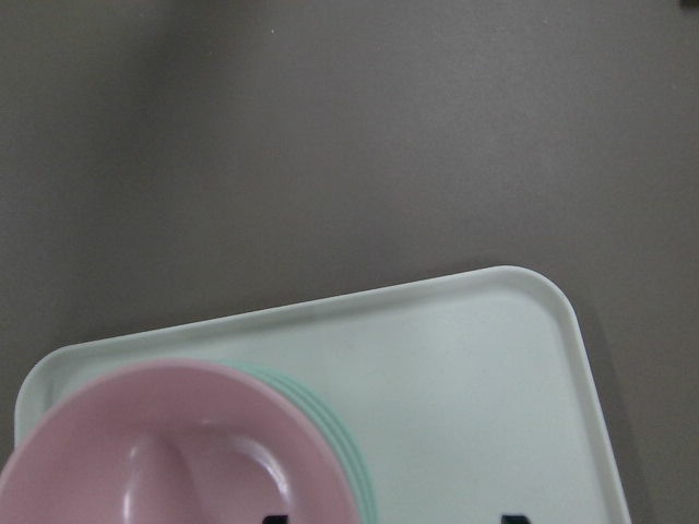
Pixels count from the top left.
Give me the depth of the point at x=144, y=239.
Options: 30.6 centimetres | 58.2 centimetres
30.6 centimetres
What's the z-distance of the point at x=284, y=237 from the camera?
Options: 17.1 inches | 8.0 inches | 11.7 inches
11.7 inches
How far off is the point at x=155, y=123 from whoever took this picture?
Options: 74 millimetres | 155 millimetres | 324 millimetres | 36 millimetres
324 millimetres
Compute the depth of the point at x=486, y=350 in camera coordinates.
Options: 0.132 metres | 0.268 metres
0.268 metres
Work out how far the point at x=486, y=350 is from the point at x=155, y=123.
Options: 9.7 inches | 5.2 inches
9.7 inches
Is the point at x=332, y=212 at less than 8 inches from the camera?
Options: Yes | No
No
